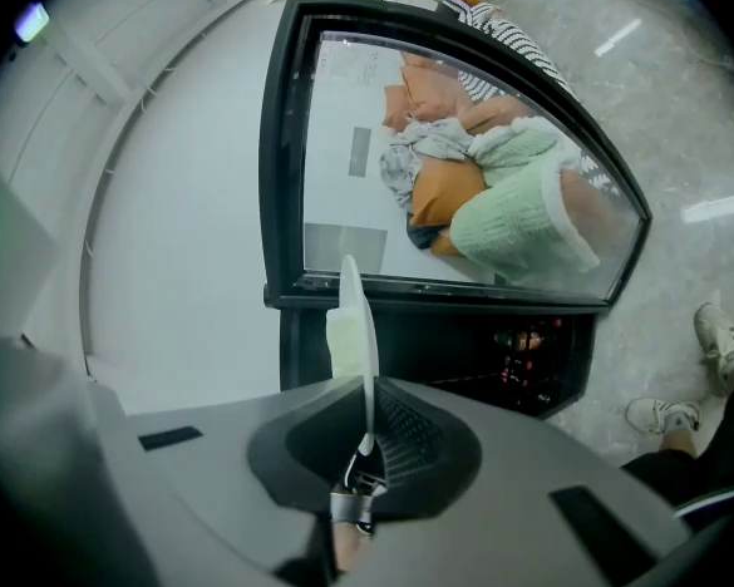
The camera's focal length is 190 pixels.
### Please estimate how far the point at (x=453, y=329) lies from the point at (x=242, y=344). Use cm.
Roughly 84.9 cm.

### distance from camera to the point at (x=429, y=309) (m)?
Roughly 0.267 m.

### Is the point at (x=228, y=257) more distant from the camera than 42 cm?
Yep.

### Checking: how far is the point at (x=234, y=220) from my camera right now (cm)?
Roughly 71.5 cm.

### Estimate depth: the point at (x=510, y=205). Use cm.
Roughly 35.2 cm.

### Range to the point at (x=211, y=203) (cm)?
Roughly 69.9 cm.

